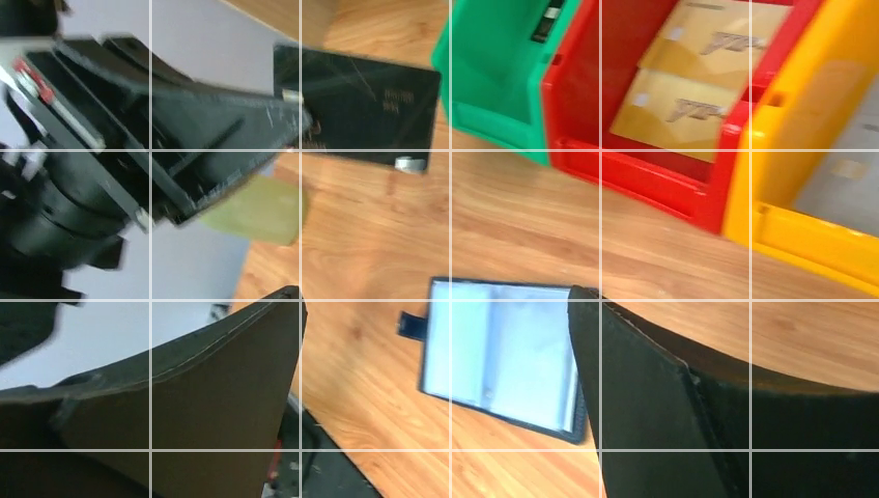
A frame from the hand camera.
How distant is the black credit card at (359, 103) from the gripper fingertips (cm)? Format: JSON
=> {"value_cm": 12.2}
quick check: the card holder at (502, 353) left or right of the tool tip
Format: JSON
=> {"value": "right"}
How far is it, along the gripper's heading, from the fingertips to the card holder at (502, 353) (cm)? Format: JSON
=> {"value_cm": 7.2}
